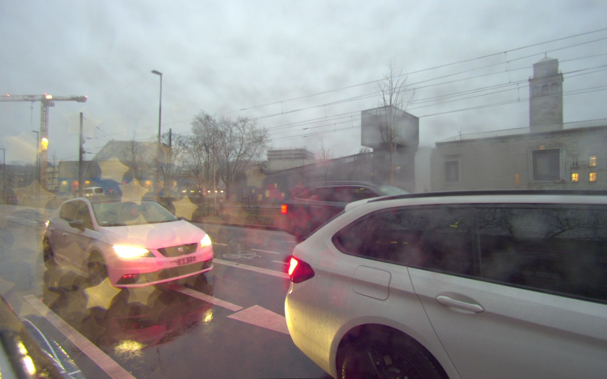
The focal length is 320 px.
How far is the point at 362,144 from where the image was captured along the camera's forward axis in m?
45.2

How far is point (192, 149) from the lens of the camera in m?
65.1

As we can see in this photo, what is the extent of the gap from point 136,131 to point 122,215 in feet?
66.5

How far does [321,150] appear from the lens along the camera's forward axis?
25693 mm

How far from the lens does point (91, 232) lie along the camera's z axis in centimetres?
486

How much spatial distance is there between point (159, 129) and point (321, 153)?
12323 millimetres

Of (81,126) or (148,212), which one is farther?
(81,126)

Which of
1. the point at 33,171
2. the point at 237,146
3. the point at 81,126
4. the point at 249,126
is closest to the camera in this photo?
the point at 81,126

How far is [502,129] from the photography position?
181cm

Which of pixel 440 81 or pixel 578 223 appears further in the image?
pixel 440 81

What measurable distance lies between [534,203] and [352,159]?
45.2 m

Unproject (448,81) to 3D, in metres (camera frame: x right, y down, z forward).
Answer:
(0.82, -0.57, 1.73)

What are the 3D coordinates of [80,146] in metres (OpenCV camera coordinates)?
(-23.20, -4.39, 33.59)

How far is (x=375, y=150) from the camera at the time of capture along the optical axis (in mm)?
47597

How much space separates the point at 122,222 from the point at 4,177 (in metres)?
63.2

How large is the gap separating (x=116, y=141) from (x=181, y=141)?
36.7m

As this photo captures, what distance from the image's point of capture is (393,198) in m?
2.17

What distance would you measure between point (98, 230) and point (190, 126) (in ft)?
252

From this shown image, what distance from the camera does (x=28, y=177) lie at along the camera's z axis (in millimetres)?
42919

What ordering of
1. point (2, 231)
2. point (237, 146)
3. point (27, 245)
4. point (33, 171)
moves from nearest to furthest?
point (27, 245) < point (2, 231) < point (33, 171) < point (237, 146)

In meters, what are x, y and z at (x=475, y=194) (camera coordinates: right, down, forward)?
(1.02, 0.03, 1.83)

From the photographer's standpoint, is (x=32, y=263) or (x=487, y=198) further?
(x=32, y=263)

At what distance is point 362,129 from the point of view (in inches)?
1779
